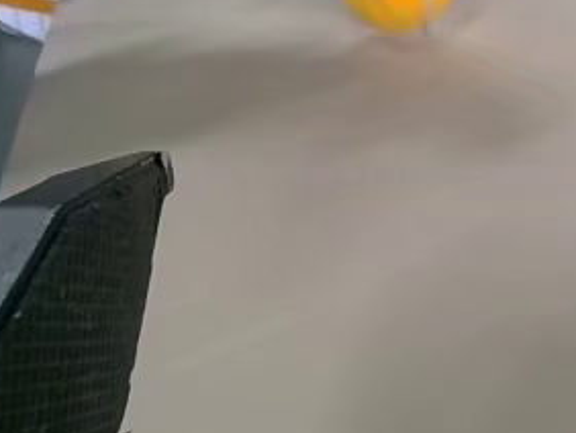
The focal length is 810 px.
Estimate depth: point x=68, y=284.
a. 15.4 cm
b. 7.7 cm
b. 7.7 cm
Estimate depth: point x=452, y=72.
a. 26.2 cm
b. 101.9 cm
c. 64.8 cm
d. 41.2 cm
d. 41.2 cm
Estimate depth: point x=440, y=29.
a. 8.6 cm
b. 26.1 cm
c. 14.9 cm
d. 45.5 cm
d. 45.5 cm
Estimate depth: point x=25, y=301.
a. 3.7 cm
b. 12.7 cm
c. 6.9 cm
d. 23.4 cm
c. 6.9 cm
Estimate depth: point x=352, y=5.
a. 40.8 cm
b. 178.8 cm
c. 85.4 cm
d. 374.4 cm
a. 40.8 cm
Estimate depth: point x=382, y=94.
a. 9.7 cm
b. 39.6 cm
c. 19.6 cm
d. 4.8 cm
b. 39.6 cm
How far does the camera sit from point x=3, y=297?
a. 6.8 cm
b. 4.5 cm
a. 6.8 cm
